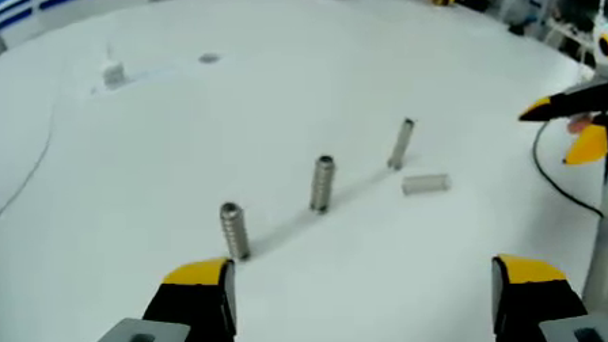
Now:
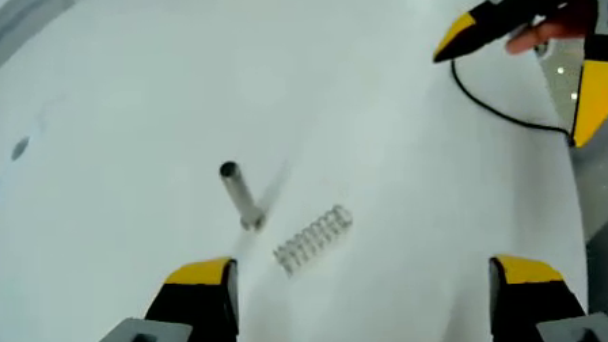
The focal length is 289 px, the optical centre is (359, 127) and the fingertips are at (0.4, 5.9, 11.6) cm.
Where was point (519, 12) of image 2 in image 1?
[580, 104]
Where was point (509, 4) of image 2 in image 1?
[574, 97]
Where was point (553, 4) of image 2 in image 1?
[604, 104]
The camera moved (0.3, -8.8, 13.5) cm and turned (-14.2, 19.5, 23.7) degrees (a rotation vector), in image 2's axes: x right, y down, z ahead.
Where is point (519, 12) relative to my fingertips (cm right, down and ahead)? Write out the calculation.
In image 1: (580, 104)
Lens distortion: too large to triangulate
Estimated depth ≈ 18.7 cm
Right of the camera ≈ 12.5 cm
Down from the camera ≈ -8.9 cm
From the fingertips = (right, down, depth) − fingertips = (12.5, -8.9, 18.7) − (0.4, 5.9, 11.6) = (12.1, -14.8, 7.1) cm
Is that point where the fingertips would close? no
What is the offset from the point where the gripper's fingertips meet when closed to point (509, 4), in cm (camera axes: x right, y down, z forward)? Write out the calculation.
In image 1: (574, 97)
Lens distortion: too large to triangulate
Estimated depth ≈ 18.5 cm
Right of the camera ≈ 11.5 cm
Down from the camera ≈ -9.4 cm
From the fingertips = (right, down, depth) − fingertips = (11.5, -9.4, 18.5) − (0.4, 5.9, 11.6) = (11.1, -15.3, 6.9) cm
Is that point where the fingertips would close? no
